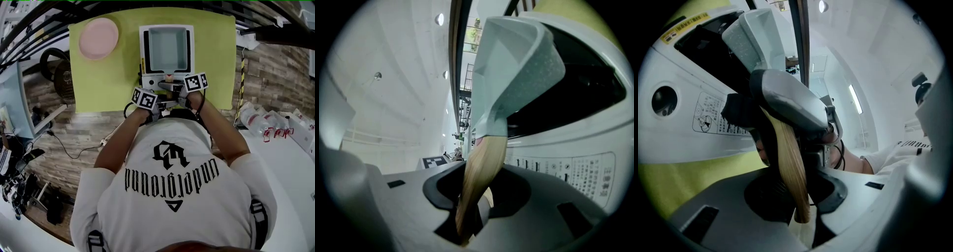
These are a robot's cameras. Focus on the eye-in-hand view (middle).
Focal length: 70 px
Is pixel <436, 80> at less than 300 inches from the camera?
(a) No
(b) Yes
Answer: b
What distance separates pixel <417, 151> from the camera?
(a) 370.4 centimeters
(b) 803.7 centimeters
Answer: a
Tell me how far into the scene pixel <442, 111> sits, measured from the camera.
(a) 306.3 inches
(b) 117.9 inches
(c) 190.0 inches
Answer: c
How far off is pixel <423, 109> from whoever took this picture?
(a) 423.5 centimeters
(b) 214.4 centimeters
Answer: a
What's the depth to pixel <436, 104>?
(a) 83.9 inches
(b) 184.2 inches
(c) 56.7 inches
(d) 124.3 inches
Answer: b
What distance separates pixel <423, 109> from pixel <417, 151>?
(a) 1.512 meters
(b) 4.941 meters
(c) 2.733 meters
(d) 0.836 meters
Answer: c
